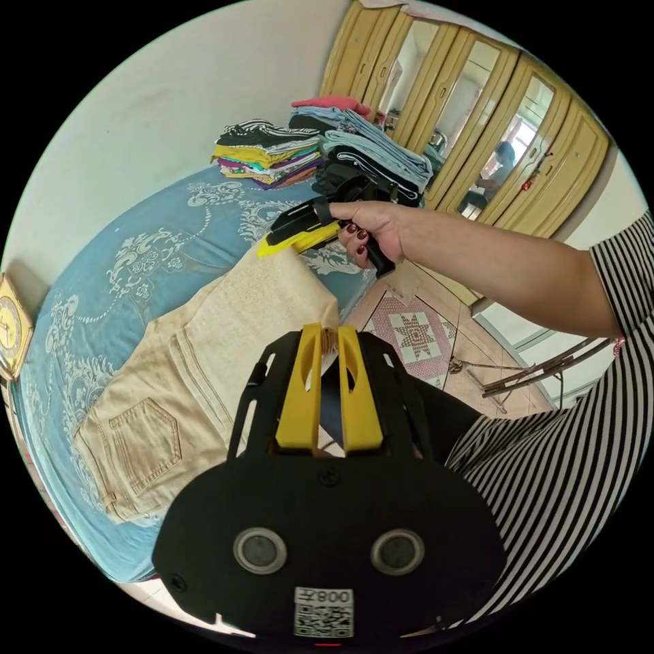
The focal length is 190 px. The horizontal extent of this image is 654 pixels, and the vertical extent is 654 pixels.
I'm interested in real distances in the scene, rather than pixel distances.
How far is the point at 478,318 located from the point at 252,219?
3.07 meters

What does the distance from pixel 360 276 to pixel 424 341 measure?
1.49 m

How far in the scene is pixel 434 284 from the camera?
2.48 metres

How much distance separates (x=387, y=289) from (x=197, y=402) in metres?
2.18

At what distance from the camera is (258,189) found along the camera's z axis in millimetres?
1042

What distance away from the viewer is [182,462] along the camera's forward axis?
0.36 meters

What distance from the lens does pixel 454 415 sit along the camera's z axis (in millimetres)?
405

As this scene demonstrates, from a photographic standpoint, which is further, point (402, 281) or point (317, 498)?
point (402, 281)

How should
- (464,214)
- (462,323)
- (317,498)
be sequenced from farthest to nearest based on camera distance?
(462,323) → (464,214) → (317,498)

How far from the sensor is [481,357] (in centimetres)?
216.7

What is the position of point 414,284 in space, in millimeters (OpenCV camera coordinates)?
(1108, -658, 2358)

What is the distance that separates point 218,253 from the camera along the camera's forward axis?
0.74 meters

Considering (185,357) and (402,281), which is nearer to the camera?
(185,357)

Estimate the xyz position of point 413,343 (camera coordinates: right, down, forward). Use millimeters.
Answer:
(895, 106, 1961)

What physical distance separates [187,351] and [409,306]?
87.20 inches

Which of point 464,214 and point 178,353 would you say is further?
point 464,214

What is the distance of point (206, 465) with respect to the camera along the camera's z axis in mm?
388

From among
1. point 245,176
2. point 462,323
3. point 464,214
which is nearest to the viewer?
point 245,176

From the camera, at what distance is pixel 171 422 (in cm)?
40.5

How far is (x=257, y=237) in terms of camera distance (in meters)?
0.82

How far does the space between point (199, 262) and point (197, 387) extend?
55.8cm

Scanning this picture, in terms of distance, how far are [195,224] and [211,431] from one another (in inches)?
41.18

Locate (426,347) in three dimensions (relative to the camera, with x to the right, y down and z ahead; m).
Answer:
(1.059, 0.147, 1.982)
